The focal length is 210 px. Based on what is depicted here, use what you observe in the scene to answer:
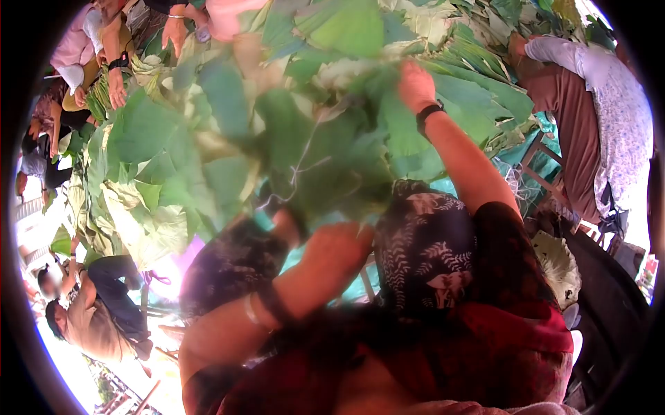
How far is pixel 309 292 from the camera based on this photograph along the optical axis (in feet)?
0.746

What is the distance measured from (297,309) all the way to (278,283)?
39 millimetres

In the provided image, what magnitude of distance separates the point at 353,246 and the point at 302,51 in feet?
2.053

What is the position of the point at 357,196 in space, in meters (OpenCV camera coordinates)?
(0.052, -0.029, 0.645)

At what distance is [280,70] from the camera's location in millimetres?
547

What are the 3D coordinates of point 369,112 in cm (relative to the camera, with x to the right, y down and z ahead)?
(8.2, -26.7, 56.0)

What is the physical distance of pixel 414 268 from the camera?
0.209 m

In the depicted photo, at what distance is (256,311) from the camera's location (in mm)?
227

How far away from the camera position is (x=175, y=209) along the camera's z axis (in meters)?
0.607

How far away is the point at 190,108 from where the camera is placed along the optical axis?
0.501 meters

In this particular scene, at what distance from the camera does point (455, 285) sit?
0.196 metres

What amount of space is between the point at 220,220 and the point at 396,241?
25.38 inches

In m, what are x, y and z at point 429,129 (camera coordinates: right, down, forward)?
(0.169, -0.147, 0.361)

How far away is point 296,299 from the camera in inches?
8.85

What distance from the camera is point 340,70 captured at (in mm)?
558
